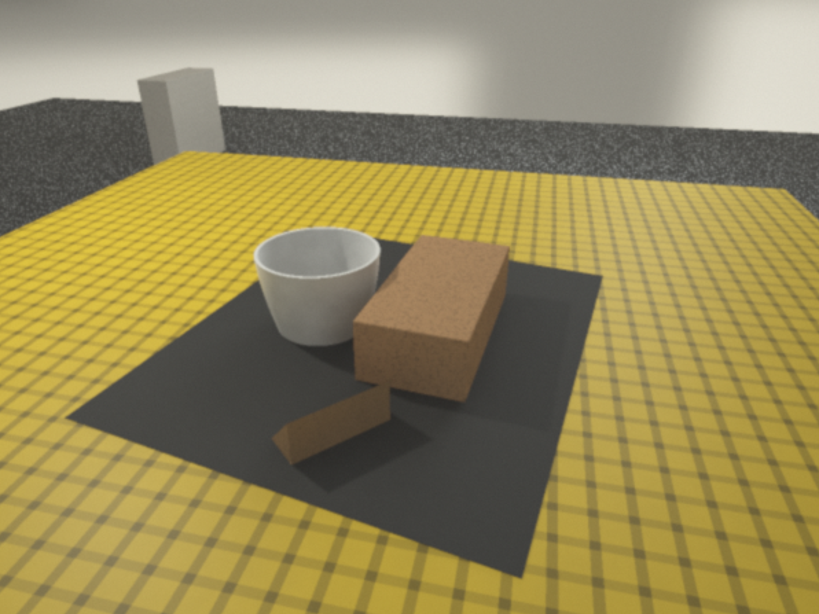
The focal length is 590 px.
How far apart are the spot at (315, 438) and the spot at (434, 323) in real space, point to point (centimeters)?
13cm
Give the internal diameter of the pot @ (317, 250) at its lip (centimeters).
11cm
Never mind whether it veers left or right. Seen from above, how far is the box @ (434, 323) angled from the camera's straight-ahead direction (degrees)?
17°
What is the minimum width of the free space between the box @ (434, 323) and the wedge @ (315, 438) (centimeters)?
2cm
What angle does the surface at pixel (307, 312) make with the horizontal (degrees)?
79°
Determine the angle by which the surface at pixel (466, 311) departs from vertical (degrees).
90°
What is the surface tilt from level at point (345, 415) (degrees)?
90°
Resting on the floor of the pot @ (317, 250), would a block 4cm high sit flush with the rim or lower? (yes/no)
yes
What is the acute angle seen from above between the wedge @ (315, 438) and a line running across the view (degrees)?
36°
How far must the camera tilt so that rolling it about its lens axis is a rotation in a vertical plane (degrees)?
29°
